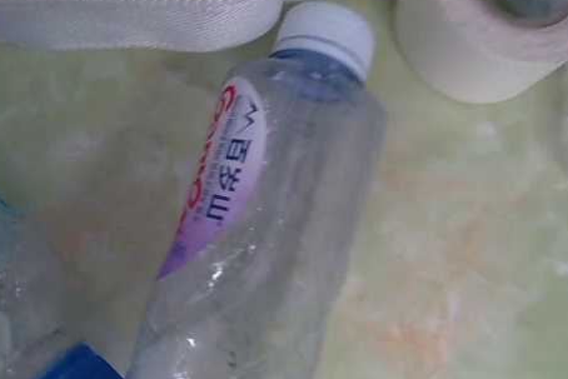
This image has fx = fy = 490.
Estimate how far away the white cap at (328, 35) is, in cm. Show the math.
True size ≈ 3.0 cm
Opposite edges: (283, 20), (373, 50)
Size in pixels = √((373 - 283)² + (50 - 20)²) = 95 px
Distance = focal length · true size / size in pixels = 490 · 3.0 / 95 = 15.5 cm
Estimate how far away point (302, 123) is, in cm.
13.3
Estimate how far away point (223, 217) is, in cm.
13.0
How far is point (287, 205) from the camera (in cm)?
13.1
